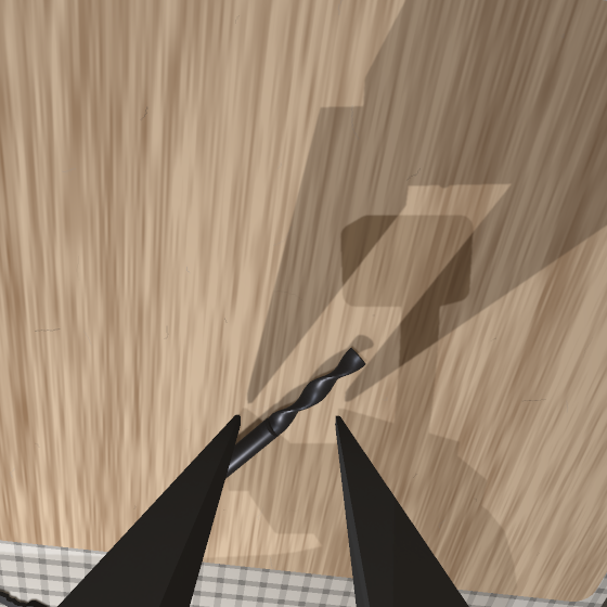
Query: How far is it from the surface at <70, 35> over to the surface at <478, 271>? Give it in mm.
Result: 213 mm
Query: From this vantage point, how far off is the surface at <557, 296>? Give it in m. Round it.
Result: 0.15 m
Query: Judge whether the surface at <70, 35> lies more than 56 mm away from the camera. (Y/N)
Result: Y
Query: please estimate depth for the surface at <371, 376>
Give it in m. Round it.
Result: 0.16 m
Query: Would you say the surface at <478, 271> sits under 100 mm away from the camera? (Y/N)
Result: N
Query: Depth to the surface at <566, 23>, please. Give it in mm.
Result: 121 mm
